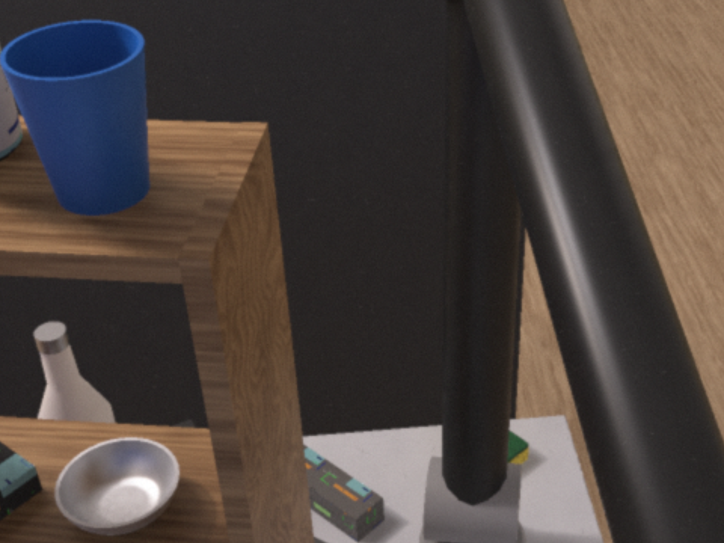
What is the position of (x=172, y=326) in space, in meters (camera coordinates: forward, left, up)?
(1.680, 0.289, -0.085)

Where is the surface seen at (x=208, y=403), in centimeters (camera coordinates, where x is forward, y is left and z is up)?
(68.5, 9.6, -8.3)

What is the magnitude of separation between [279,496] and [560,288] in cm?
33.6

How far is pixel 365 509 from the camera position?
3.952 feet

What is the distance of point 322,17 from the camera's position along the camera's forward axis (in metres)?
1.404

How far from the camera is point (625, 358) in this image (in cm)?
55.4

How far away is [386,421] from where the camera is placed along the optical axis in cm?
182.6

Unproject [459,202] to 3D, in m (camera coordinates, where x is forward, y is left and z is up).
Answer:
(0.925, -0.083, 0.058)

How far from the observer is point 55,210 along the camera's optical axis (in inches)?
26.31

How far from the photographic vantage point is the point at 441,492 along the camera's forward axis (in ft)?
3.614

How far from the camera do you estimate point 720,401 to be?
2472mm

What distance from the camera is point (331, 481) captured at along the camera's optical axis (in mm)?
1240

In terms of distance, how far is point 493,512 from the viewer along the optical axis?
1090 mm
